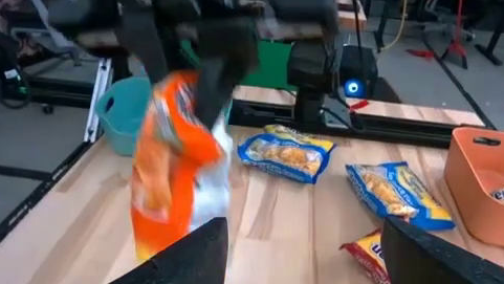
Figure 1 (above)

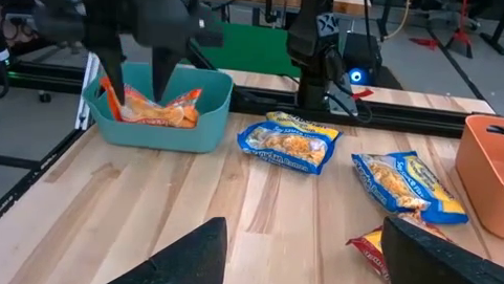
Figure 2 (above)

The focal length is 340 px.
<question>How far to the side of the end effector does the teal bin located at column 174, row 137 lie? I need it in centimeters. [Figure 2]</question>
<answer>16.5 centimetres left, roughly.</answer>
